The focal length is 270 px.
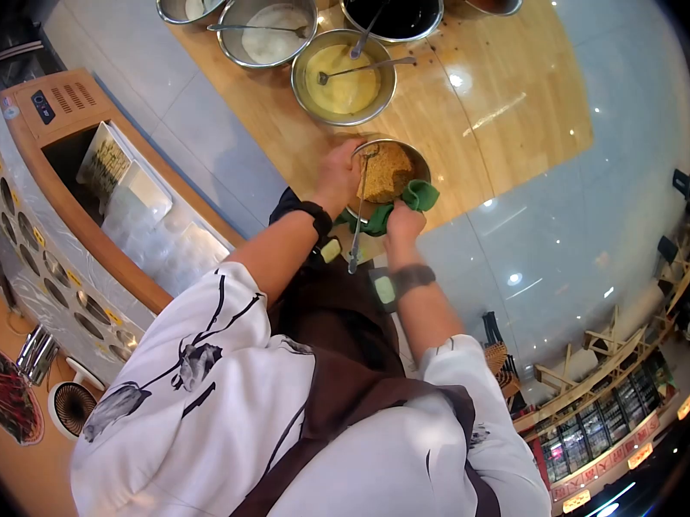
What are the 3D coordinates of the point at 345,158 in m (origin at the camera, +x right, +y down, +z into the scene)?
(0.001, -0.151, 0.381)

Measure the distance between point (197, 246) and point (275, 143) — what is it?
69.2cm

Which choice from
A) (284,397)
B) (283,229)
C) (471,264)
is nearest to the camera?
(284,397)

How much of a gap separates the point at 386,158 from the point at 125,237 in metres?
1.033

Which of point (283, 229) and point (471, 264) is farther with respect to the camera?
point (471, 264)

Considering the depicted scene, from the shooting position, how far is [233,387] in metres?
0.148

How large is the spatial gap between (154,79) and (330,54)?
40.34 inches

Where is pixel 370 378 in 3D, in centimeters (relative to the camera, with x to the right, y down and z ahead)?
(2.5, 11.4, 23.2)

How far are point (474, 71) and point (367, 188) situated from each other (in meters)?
0.336

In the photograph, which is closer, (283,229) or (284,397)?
(284,397)

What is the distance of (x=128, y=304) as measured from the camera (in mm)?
518

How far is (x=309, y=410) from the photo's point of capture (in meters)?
0.165

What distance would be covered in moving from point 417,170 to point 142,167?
1.001 meters

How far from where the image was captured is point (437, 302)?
1.145ft

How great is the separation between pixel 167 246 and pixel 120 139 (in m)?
0.507

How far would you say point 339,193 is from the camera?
38.9 cm

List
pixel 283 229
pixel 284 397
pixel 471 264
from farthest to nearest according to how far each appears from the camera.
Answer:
pixel 471 264 → pixel 283 229 → pixel 284 397

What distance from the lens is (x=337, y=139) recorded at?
472 millimetres

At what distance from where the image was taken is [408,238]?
0.417 m

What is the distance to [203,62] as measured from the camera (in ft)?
1.168

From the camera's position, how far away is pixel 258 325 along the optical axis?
0.245 metres

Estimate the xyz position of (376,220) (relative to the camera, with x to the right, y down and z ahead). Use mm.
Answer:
(55, -66, 456)
